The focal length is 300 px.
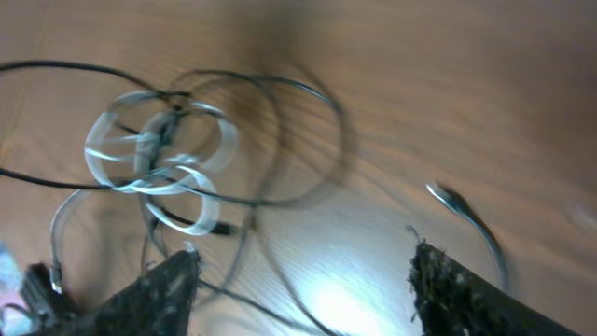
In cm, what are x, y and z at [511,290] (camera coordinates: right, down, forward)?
(16.0, 9.2, 22.2)

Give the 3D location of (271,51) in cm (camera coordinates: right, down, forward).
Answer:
(-2.9, -13.9, 36.6)

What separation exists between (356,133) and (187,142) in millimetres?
247

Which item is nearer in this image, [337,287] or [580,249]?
[580,249]

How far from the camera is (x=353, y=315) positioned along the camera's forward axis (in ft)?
0.917

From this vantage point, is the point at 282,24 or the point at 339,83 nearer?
the point at 339,83

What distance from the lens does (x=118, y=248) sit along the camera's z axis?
0.478 metres

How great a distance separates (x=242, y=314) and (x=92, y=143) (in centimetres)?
43.7

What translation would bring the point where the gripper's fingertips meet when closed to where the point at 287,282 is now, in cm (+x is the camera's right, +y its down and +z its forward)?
(-0.8, 8.7, 22.4)

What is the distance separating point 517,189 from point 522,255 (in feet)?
0.161

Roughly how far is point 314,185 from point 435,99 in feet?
0.456

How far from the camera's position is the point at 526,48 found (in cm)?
23.6

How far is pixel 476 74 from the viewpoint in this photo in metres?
0.252

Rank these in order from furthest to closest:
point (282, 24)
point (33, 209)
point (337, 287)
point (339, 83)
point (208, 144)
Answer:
1. point (33, 209)
2. point (208, 144)
3. point (282, 24)
4. point (339, 83)
5. point (337, 287)

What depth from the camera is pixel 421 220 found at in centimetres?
26.0

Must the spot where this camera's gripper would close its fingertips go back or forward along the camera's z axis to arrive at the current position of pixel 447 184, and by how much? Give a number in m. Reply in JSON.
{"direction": "forward", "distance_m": 0.158}

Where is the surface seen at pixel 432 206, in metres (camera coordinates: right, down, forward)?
(0.116, 0.034, 0.257)

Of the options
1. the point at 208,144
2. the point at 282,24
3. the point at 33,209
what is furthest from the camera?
the point at 33,209

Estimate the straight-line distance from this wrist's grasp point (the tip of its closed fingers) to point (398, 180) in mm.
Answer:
202

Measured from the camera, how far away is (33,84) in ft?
2.426

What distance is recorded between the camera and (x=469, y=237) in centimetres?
24.0

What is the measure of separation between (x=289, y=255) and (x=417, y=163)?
0.521 feet

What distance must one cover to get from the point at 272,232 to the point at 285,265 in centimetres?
3.8

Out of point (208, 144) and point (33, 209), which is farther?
point (33, 209)

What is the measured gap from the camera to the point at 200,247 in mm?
388

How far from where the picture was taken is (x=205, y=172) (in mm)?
399

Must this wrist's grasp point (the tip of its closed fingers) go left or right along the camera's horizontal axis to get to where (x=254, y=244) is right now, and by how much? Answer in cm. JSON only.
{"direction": "left", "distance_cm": 4.7}
